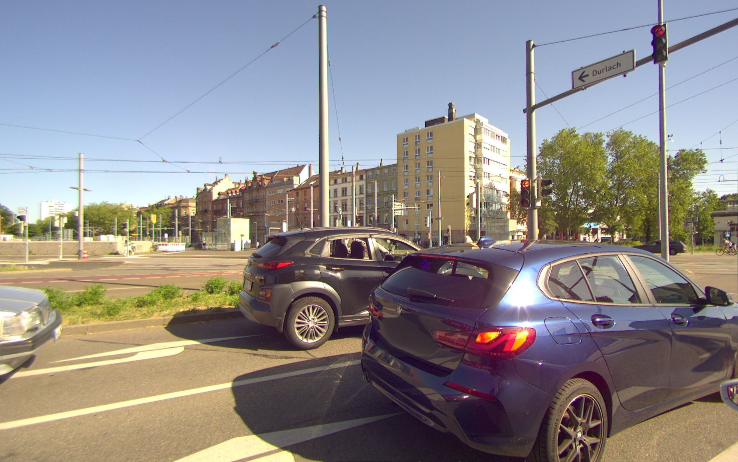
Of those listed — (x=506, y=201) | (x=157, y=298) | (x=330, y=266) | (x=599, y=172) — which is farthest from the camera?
(x=506, y=201)

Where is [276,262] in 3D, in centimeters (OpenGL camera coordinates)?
(-121, -35, -484)

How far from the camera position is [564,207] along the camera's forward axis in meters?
63.8

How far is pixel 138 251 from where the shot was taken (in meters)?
38.1

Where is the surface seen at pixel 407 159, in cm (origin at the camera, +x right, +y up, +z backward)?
(728, 1459, -7729)

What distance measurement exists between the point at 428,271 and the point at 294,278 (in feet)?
6.42

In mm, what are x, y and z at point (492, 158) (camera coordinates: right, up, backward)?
(23928, 14459, -75159)

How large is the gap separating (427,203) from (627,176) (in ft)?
113

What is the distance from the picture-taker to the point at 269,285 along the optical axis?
15.3ft

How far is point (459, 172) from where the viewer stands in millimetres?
69238

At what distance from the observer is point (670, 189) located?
64.0 m

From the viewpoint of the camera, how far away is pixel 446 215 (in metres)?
71.2

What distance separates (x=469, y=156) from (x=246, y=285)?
7069 centimetres

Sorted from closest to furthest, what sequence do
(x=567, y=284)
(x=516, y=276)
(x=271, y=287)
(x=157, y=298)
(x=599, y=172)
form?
(x=516, y=276), (x=567, y=284), (x=271, y=287), (x=157, y=298), (x=599, y=172)

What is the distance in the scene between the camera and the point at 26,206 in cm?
2488

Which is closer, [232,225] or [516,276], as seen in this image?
[516,276]

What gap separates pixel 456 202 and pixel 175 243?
46.6 m

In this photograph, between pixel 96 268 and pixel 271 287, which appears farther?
pixel 96 268

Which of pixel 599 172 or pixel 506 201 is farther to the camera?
pixel 506 201

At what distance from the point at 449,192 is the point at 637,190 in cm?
2952

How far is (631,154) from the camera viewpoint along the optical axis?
66820 millimetres

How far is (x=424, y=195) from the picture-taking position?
74641mm

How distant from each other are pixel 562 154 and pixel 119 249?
61.5 metres
